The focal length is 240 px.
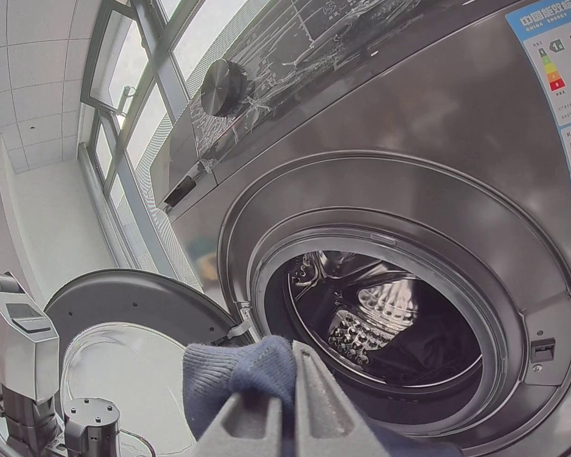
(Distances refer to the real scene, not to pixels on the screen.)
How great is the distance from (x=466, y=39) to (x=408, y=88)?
49mm

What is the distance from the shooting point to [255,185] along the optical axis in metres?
0.256

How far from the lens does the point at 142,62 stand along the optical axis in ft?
5.247

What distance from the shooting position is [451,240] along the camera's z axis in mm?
163

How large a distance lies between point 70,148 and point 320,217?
453.3 centimetres

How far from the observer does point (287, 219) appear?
259 millimetres

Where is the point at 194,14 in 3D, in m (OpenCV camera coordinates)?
(-0.586, -1.368, 1.158)

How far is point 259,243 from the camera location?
11.82 inches

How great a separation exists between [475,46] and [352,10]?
3.23 inches

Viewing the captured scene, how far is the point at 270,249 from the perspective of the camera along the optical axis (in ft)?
0.930

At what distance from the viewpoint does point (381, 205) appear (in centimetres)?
18.9

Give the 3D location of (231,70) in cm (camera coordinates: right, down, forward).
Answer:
(-5.2, -15.1, 20.2)

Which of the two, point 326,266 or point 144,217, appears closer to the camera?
point 326,266

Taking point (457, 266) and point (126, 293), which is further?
point (126, 293)

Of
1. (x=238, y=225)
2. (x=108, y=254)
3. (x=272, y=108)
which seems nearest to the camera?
(x=272, y=108)

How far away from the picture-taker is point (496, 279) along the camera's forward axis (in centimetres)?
14.8

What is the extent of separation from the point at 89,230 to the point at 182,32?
3215 millimetres

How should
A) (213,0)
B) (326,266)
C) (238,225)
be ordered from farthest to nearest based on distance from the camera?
1. (213,0)
2. (326,266)
3. (238,225)

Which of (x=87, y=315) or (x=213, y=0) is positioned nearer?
(x=87, y=315)

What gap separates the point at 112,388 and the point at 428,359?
1.719ft

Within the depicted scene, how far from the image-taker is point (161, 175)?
380 millimetres

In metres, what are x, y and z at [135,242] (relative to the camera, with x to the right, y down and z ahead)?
(-2.083, 0.215, 3.046)

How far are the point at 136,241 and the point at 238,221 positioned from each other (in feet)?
11.025
